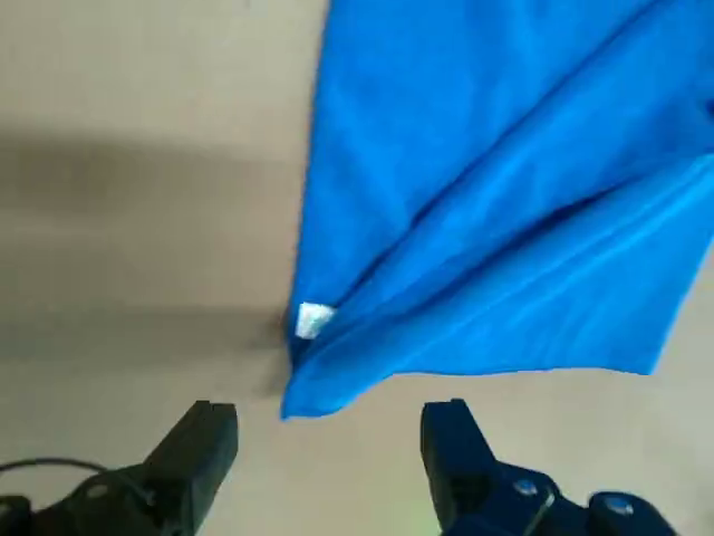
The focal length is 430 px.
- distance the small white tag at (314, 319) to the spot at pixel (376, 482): 174 mm
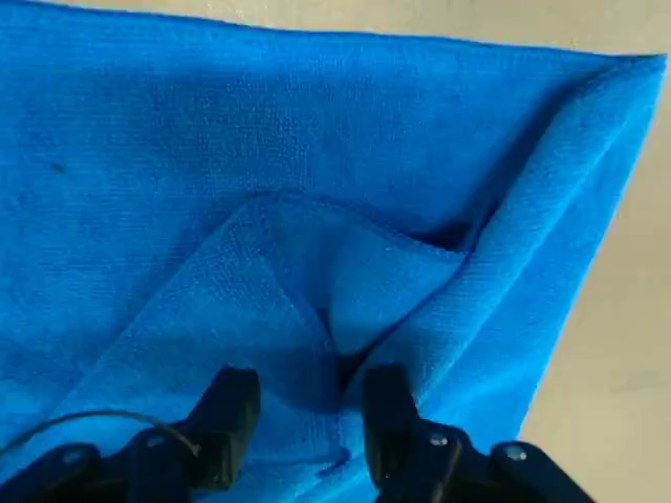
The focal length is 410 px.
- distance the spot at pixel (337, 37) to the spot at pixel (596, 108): 94 mm
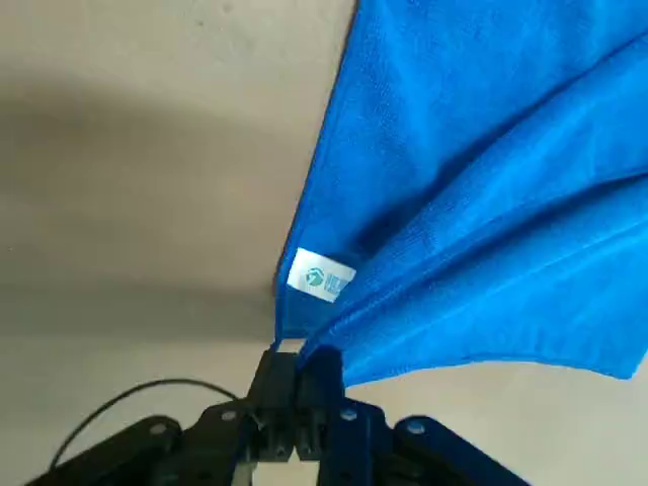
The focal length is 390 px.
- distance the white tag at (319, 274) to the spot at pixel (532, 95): 149 mm
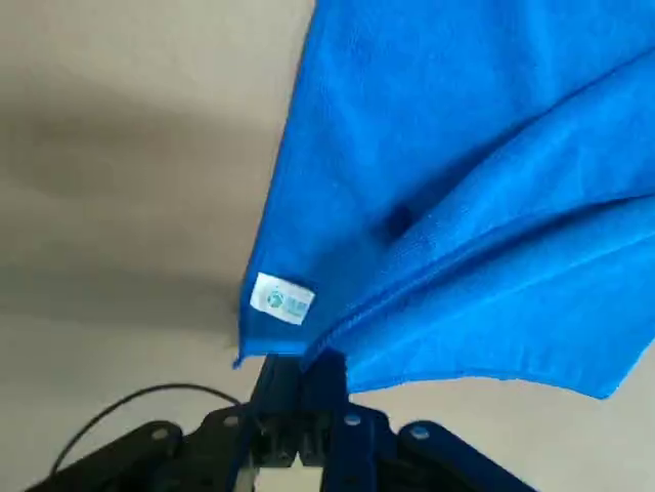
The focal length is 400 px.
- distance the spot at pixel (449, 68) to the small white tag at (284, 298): 153 mm
